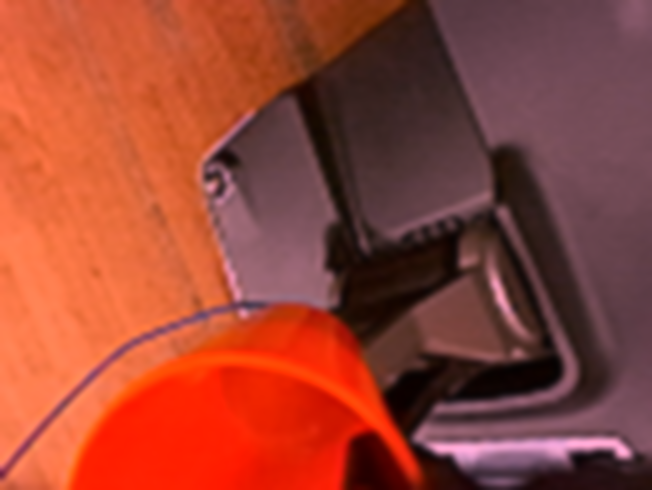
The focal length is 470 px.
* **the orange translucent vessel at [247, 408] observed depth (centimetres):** 17.7
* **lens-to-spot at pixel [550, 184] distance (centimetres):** 42.0
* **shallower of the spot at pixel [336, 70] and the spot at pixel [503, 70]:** spot at pixel [503, 70]
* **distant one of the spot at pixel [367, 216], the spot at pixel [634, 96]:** spot at pixel [367, 216]
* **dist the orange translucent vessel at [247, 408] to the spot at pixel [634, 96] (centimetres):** 38.9
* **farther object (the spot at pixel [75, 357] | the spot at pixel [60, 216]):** spot at pixel [75, 357]
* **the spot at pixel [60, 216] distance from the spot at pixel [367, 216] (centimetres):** 131.7
